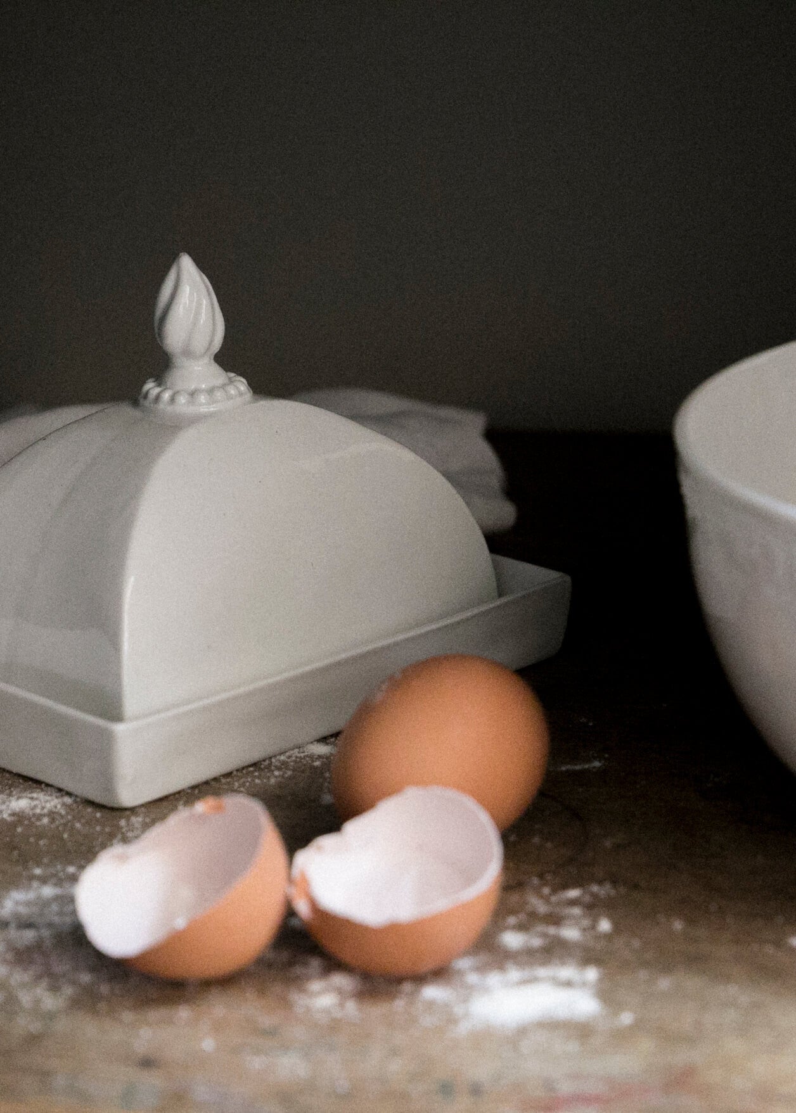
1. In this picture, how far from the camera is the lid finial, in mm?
571 millimeters
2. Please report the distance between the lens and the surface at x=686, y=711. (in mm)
597 millimeters
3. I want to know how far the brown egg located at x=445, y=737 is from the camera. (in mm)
499 millimeters
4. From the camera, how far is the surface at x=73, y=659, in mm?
537 millimeters
